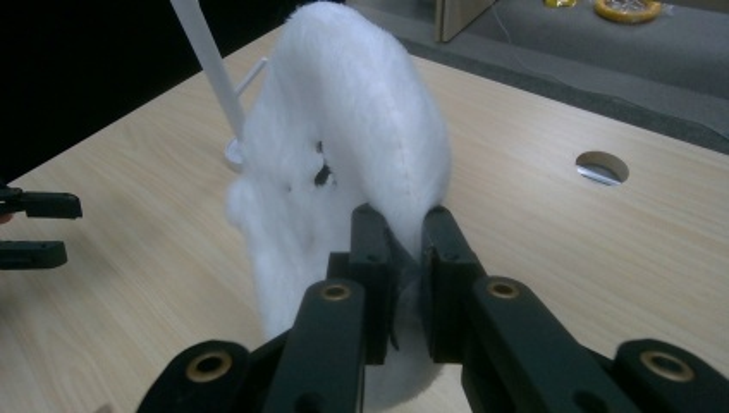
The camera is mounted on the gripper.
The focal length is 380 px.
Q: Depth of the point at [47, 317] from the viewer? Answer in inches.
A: About 13.1in
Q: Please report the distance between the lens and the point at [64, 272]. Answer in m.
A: About 0.361m
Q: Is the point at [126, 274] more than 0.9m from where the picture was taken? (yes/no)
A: No
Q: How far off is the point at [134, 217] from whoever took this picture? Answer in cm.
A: About 39.9cm
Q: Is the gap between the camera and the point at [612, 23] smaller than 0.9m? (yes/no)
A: No
